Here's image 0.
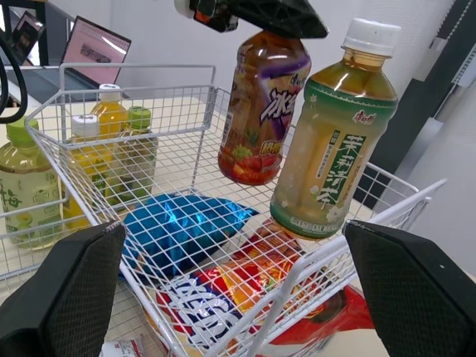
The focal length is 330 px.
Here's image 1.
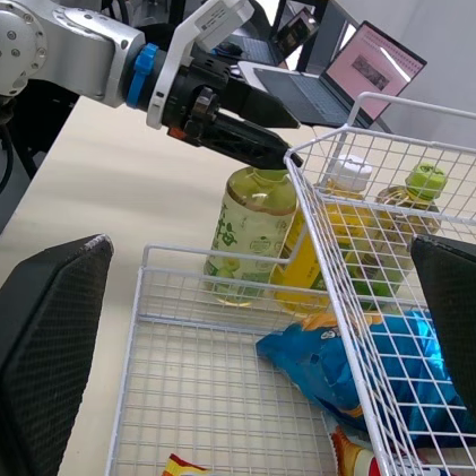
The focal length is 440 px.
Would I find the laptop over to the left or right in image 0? Left
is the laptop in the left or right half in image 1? Right
